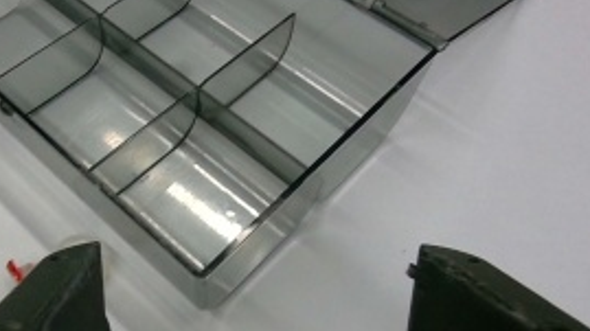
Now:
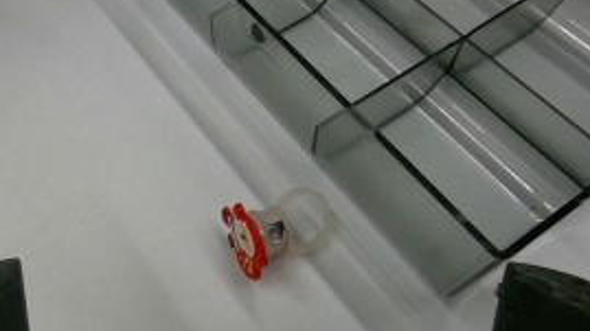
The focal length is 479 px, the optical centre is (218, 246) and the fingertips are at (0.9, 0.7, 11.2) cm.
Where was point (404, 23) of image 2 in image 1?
[159, 76]
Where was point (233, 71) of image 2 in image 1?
[15, 137]
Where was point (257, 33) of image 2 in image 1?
[7, 111]
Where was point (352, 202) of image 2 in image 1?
[124, 240]
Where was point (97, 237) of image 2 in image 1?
out of view
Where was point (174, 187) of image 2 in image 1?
out of view
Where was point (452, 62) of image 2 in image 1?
[199, 107]
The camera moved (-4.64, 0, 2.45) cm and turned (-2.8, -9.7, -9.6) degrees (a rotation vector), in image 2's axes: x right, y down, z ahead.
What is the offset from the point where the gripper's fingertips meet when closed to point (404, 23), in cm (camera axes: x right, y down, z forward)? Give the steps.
Match in image 1: (159, 76)
Lens distortion: small
With the camera's turn undone = (159, 76) rotated by (2.8, 9.7, 9.6) degrees = (271, 49)
Parallax in x = 271 − 404 = -133 px
Pixels from centre = 271 − 218 = 53 px
Depth = (focal length × move right − pixels from centre × move ahead) / parallax = (479 × (-4.64) − 53 × 2.45) / (-133) = (-2222.56 − 129.85) / (-133) = -2352.41 / (-133) = 17.7 cm
Right of the camera ≈ 6.9 cm
Down from the camera ≈ -8.4 cm
Offset = (right, down, depth) − fingertips = (6.9, -8.4, 17.7) − (0.9, 0.7, 11.2) = (6.0, -9.1, 6.5) cm
Between the fingers? no
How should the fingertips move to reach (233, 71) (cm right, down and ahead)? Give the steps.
Match in image 1: (15, 137)
Lens distortion: small
With the camera's turn undone = (15, 137) rotated by (2.8, 9.7, 9.6) degrees = (124, 94)
Parallax in x = 124 − 233 = -109 px
Pixels from centre = 124 − 218 = -94 px
Depth = (focal length × move right − pixels from centre × move ahead) / parallax = (479 × (-4.64) − (-94) × 2.45) / (-109) = (-2222.56 − (-230.3)) / (-109) = -1992.26 / (-109) = 18.3 cm
Right of the camera = (x − centre x) × depth / focal length = (233 − 218) × 18.3 / 479 = 0.6 cm
Down from the camera = (y − centre y) × depth / focal length = (71 − 246) × 18.3 / 479 = -6.7 cm
Offset = (right, down, depth) − fingertips = (0.6, -6.7, 18.3) − (0.9, 0.7, 11.2) = (-0.3, -7.4, 7.1) cm
Between the fingers? no
